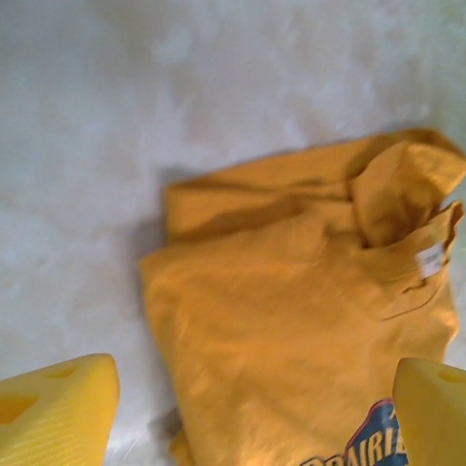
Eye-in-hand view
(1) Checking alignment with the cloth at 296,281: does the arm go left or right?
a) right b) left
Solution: a) right
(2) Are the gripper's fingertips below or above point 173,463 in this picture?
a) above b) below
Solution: a) above
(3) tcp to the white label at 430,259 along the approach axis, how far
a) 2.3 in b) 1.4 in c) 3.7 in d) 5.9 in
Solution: d) 5.9 in
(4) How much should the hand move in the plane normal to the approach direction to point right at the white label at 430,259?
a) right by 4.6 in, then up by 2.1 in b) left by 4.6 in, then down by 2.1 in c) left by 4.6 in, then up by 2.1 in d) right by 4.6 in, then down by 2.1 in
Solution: d) right by 4.6 in, then down by 2.1 in
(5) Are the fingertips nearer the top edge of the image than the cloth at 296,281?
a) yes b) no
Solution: b) no
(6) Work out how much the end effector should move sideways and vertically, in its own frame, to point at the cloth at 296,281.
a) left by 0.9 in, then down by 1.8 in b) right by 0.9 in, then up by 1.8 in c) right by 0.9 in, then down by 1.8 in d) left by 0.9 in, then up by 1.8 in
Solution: c) right by 0.9 in, then down by 1.8 in
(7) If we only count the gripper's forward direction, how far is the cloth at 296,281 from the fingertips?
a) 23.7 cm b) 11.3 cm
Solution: b) 11.3 cm
